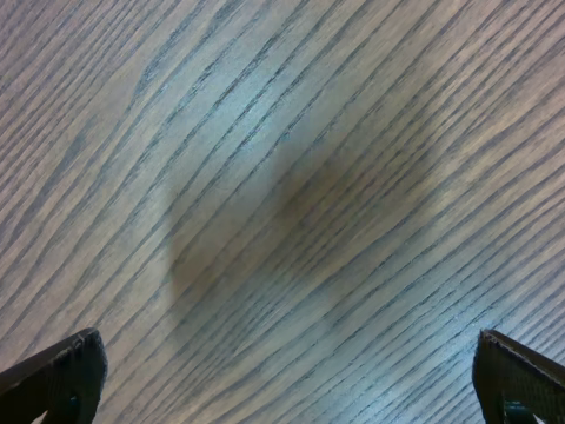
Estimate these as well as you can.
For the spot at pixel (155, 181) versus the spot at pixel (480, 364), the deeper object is the spot at pixel (155, 181).
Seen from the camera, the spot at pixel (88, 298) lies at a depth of 18 centimetres.
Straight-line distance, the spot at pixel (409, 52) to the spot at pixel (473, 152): 5 centimetres.
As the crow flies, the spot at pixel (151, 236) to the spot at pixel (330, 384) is 11 centimetres.
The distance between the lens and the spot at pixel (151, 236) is 17 centimetres.
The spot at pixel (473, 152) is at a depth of 16 centimetres.
